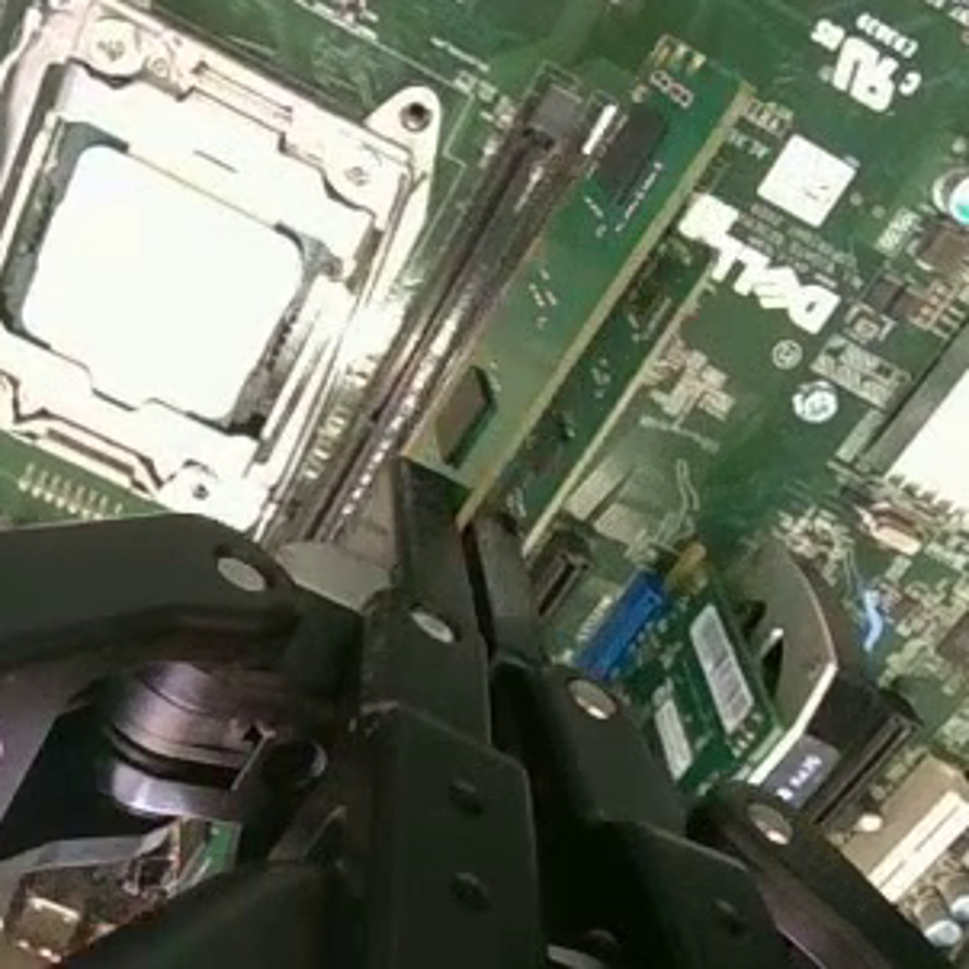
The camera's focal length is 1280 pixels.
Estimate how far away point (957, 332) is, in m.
0.235
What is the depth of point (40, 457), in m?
0.259
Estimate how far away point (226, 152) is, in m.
0.221
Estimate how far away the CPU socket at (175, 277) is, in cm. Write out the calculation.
Actual size ≈ 8.3 cm
Opposite edges: (114, 479), (241, 62)
Size in pixels = √((241 - 114)² + (479 - 62)²) = 436 px
Distance from the camera = focal length · actual size / size in pixels = 1280 · 8.3 / 436 = 24.4 cm
